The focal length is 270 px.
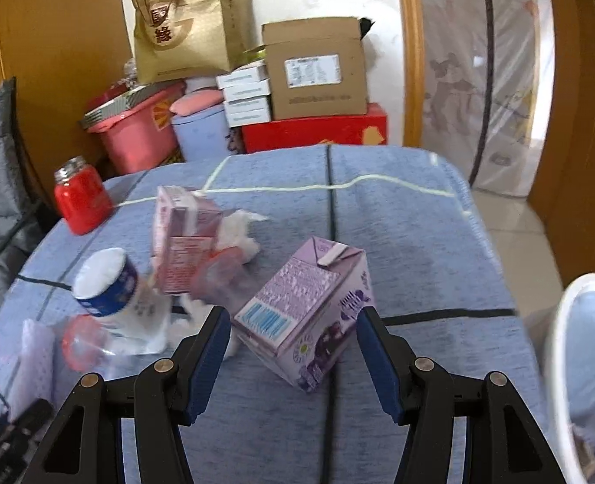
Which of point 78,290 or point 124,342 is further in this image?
point 124,342

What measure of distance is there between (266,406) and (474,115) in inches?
50.09

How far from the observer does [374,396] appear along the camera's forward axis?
126 mm

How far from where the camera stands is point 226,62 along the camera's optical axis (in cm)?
53.6

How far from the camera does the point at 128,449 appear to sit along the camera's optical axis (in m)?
0.102

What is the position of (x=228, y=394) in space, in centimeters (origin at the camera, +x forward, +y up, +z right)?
(13.7, -9.0, -4.0)

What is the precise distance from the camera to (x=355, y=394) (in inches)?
5.05

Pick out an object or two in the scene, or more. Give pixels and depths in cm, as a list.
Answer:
- pink tub (137, 132): 59.9 cm
- pink carton (183, 241): 16.6 cm
- purple carton (307, 306): 11.7 cm
- yogurt cup (116, 293): 13.5 cm

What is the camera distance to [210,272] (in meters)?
0.165

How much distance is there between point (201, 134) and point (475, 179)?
1232 millimetres

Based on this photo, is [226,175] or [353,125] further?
[353,125]

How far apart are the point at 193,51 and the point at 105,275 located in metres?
0.622

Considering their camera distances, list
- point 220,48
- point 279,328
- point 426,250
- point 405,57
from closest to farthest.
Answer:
point 279,328 → point 426,250 → point 220,48 → point 405,57

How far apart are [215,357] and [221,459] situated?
2.99 inches

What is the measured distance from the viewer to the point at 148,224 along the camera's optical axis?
282 millimetres

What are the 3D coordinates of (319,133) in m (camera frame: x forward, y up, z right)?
(0.655, 0.282, 0.057)

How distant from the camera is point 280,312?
118mm

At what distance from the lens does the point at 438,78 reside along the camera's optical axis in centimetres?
82.6
